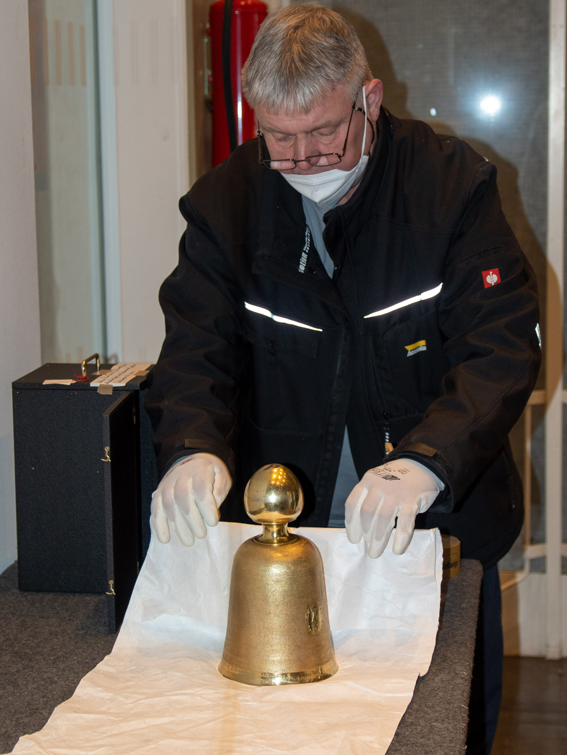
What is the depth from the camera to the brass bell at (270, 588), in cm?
218.2
